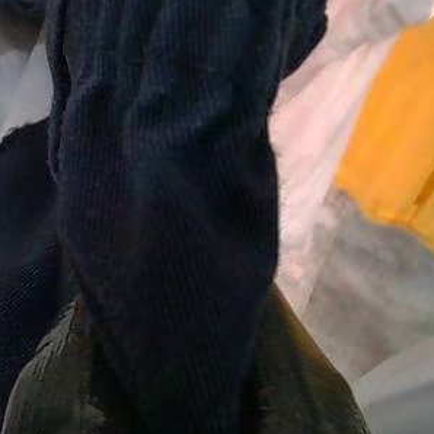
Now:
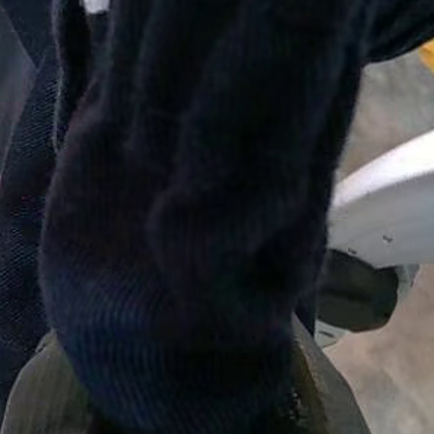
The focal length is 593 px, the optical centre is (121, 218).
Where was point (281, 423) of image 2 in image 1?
on the gripper
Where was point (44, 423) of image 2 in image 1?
on the gripper
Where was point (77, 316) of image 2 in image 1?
on the gripper
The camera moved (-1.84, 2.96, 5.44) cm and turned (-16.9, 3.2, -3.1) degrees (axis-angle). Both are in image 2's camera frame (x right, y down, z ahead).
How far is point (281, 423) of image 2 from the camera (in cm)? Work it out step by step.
In image 1: it moves with the camera, so can't triangulate
Estimated depth ≈ 6.0 cm
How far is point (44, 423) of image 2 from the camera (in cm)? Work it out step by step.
In image 1: it moves with the camera, so can't triangulate
Estimated depth ≈ 6.2 cm
